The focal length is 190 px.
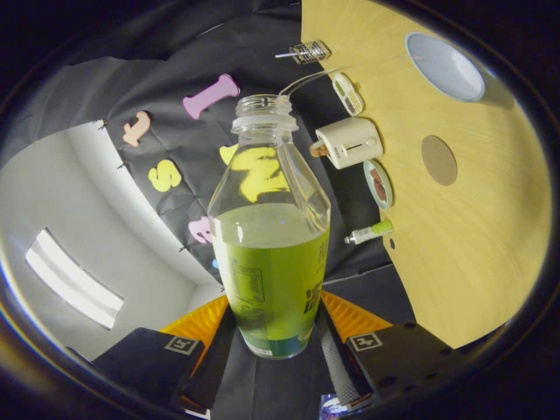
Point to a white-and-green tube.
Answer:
(368, 231)

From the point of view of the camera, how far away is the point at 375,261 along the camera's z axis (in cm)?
105.9

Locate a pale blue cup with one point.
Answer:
(445,66)

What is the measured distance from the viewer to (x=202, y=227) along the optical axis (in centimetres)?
117.0

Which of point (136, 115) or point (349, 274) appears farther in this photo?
point (349, 274)

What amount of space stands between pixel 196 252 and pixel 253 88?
4.325 ft

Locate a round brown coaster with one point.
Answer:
(438, 160)

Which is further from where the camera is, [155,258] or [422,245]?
[155,258]

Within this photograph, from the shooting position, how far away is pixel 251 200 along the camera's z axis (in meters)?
0.074

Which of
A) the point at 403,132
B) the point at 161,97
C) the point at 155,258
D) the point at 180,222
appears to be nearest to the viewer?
the point at 403,132

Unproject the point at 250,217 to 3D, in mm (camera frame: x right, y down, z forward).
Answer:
(-11, 3, 72)

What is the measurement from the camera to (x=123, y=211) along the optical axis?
4.041 feet

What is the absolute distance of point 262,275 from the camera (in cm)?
7.4

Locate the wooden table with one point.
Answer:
[480, 245]

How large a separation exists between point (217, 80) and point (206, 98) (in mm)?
120

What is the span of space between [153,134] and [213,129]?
42.2 centimetres

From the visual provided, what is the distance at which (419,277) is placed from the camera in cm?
52.6

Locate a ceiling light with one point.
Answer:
(72, 278)

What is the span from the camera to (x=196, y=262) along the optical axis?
4.889 ft

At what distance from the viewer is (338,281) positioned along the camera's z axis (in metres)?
1.090

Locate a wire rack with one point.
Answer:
(308, 52)

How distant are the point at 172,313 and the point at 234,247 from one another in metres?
2.068

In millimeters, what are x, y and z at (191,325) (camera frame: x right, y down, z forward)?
(-48, 72, 75)
